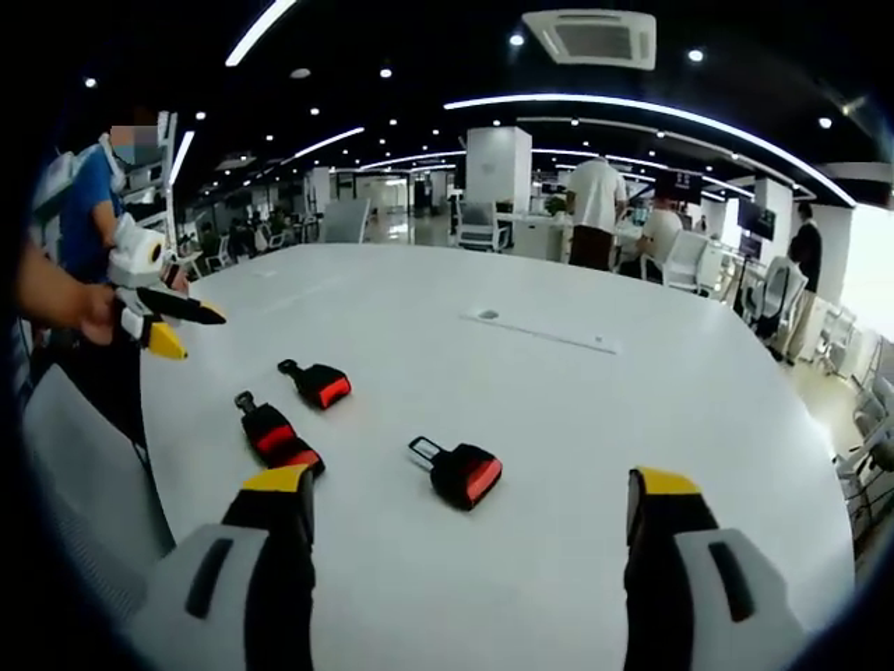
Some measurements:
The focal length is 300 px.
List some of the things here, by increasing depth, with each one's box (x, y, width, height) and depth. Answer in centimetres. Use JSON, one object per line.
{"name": "black red seatbelt buckle", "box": [409, 436, 94, 74], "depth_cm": 22.2}
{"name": "black red seatbelt buckle", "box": [235, 391, 90, 86], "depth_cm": 24.4}
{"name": "black red seatbelt buckle", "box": [278, 359, 74, 51], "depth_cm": 32.1}
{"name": "white office chair", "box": [320, 199, 50, 44], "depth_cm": 158.0}
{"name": "white office chair", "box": [641, 231, 69, 61], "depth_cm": 182.3}
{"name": "computer monitor", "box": [655, 171, 48, 33], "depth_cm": 201.3}
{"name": "white office chair", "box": [457, 201, 51, 52], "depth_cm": 297.6}
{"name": "white office chair", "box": [205, 233, 28, 40], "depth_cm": 323.0}
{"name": "white office chair", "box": [261, 224, 24, 26], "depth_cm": 463.5}

